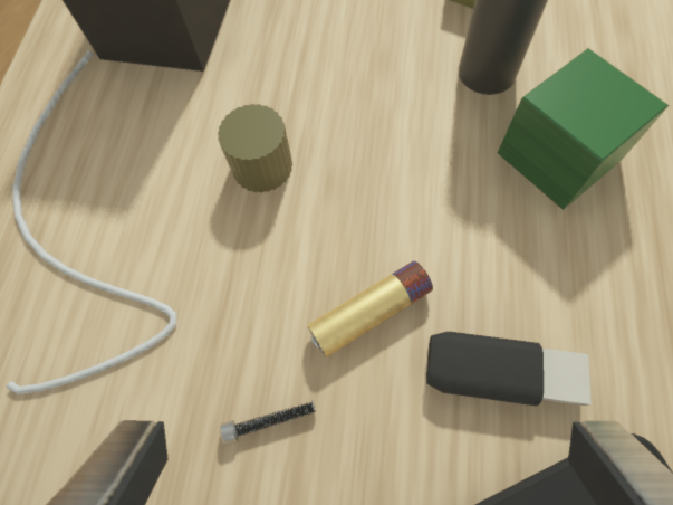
What is the distance between the camera and the cylinder at (x=501, y=32) in centimeters?
=> Roughly 20.8 centimetres.
Camera distance of the cap at (x=256, y=148) in centimeters?
=> Close to 20.3 centimetres.
What's the range from the camera to the battery at (x=369, y=308) in centimeters?
=> Roughly 18.8 centimetres from the viewpoint.
Tell me the distance from the viewpoint to the plug at (x=506, y=370). [centimeters]
=> About 17.8 centimetres.
Camera distance of the bolt at (x=250, y=426) in centimeters?
=> About 18.1 centimetres.
